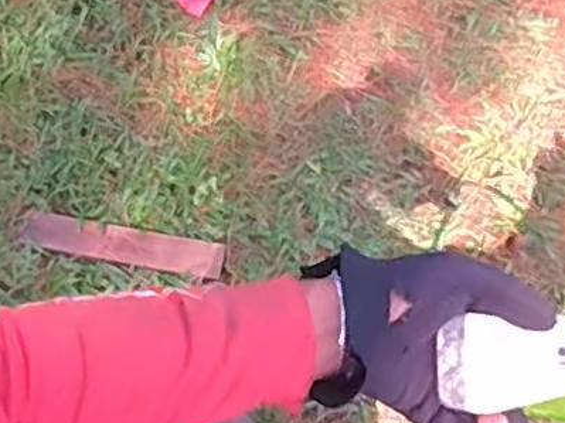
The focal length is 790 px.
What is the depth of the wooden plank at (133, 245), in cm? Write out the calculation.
Opposite edges: (21, 225), (223, 265)
Real span ~ 39.7 cm
Apparent span = sqrt((223 - 21)**2 + (265 - 225)**2) = 206 px
Depth = focal length * real span / apparent span = 790 * 39.7 / 206 = 152.2 cm
